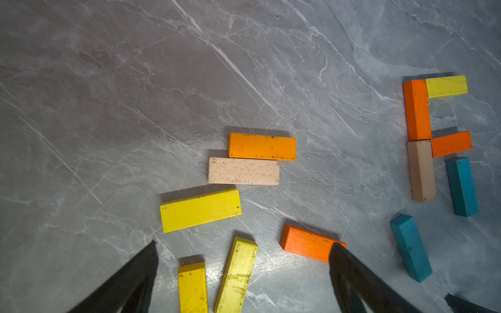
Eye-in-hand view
Distance from the fingertips to the orange plank at [303, 242]: 6 inches.
Distance from the claw tips to the yellow block at [194, 211] is estimated at 5 inches.
The yellow plank at [190, 273] lies at roughly 8 inches from the camera.
Pointing the fingers straight at the yellow plank at [190, 273] calls for a shift of 2 inches left and 4 inches down.
